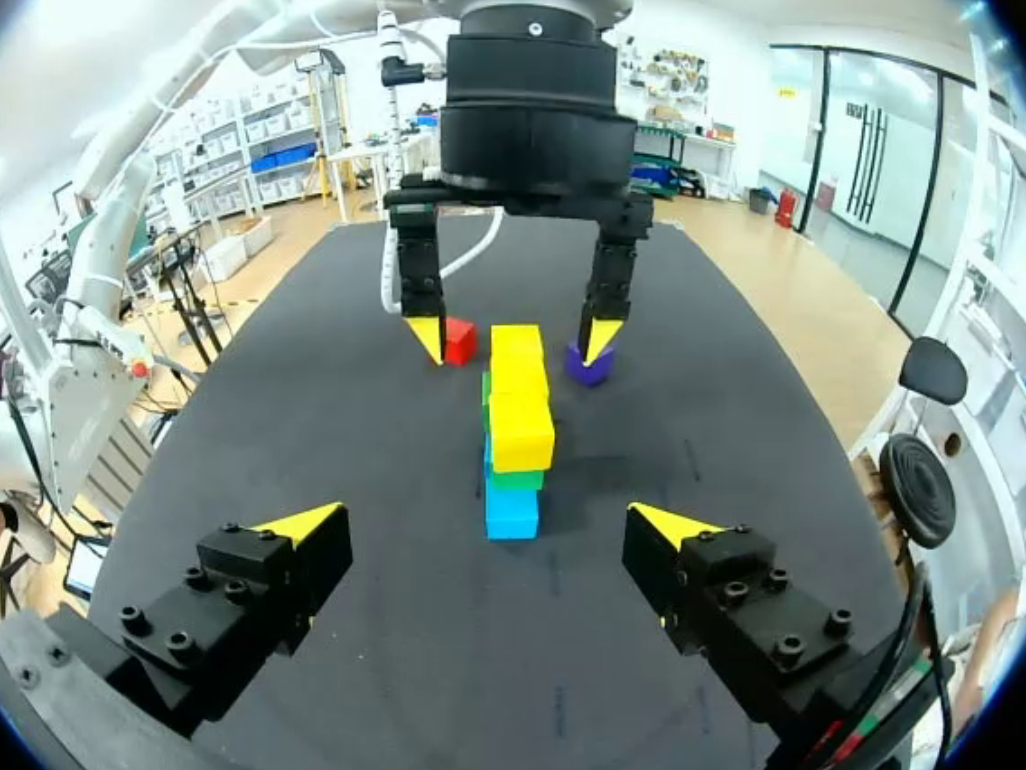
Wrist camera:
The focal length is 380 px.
Suppose a depth sensor read the red cube at (459, 333) as exactly as far away as the yellow cube at (519, 416), and the reading for the yellow cube at (519, 416) was accurate. Was the reading for the red cube at (459, 333) too low or too high? -> Too low
Does the red cube at (459, 333) fail to be farther from the lens than the yellow cube at (519, 416)? -> No
